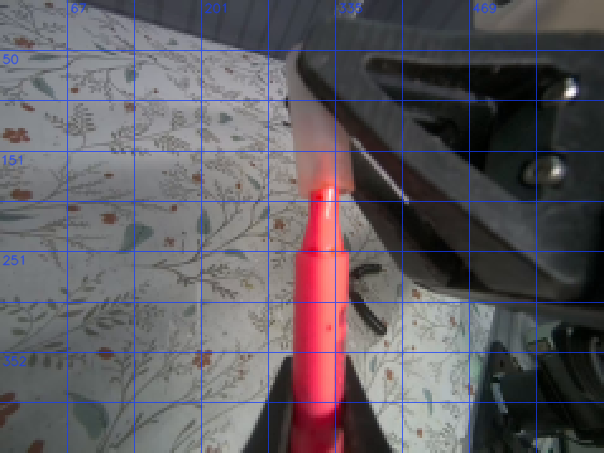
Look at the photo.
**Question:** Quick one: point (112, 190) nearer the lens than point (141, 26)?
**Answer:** Yes.

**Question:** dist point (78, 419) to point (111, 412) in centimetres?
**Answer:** Roughly 1.6 cm.

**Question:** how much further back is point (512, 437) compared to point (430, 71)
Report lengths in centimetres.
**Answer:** Roughly 24.8 cm.

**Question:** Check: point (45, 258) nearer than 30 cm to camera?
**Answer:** Yes.

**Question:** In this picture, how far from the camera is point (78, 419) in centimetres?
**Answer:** Roughly 15.5 cm.

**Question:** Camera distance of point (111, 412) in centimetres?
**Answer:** Roughly 16.3 cm.

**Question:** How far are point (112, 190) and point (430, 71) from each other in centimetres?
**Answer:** Roughly 27.2 cm.

